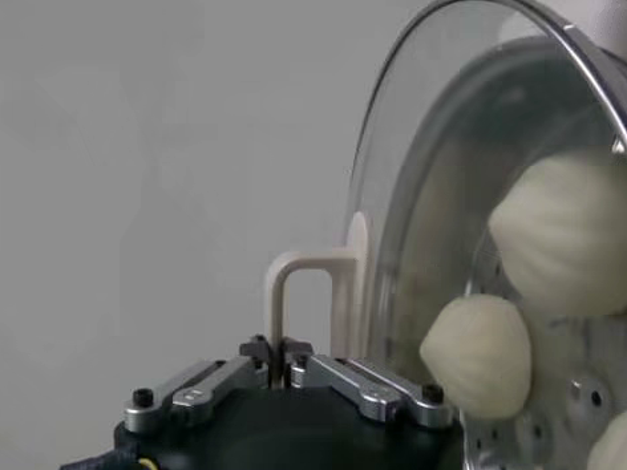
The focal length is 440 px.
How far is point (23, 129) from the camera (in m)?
0.55
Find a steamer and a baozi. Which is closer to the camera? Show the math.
Steamer: pixel (605, 393), depth ~ 19.9 cm
Baozi: pixel (579, 227), depth ~ 17.7 cm
Comparison: 17.7 < 19.9
Closer: baozi
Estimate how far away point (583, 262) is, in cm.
17.9
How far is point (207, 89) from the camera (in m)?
0.53
